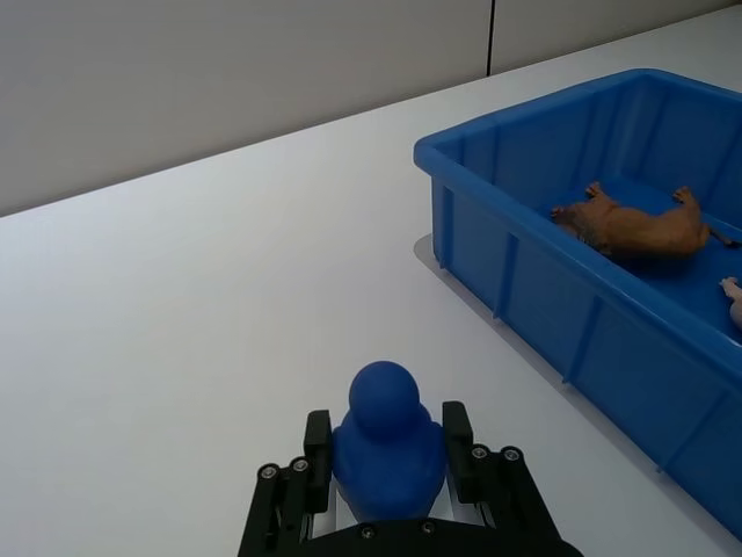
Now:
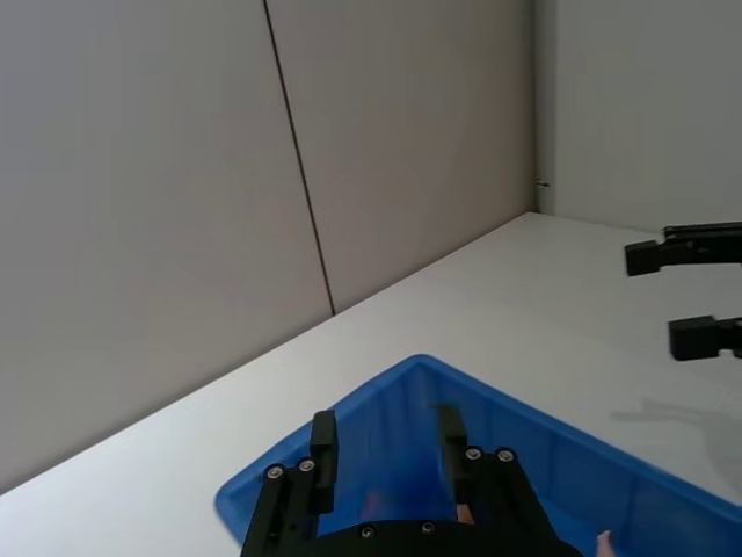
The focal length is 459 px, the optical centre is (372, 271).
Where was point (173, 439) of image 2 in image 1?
[321, 151]
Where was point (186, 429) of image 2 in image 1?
[333, 146]
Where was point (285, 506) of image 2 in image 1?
on the gripper
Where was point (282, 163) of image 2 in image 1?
out of view
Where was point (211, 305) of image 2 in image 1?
[369, 21]
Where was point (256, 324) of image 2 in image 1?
[409, 62]
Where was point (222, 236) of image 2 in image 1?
out of view
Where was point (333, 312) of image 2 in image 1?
[486, 75]
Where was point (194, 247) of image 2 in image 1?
out of view
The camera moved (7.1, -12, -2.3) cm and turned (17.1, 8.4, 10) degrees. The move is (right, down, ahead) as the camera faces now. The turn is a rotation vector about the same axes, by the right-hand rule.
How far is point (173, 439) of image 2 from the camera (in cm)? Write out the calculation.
Same point in image 1: (321, 151)
Lens distortion: small
Without the rotation = (321, 151) rotated by (-17.1, -8.4, -10) degrees = (245, 305)
Disparity in y = 305 - 439 = -134 px
Pixels from centre = 305 - 271 = 34 px
Depth = (focal length × move down - pixels from centre × move ahead) / disparity = (459 × (-12) - 34 × (-2.3)) / (-134) = (-5508 - (-78.2)) / (-134) = -5429.8 / (-134) = 40.5 cm
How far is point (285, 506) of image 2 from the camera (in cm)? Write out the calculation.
Same point in image 1: it moves with the camera, so can't triangulate
Estimated depth ≈ 14.4 cm
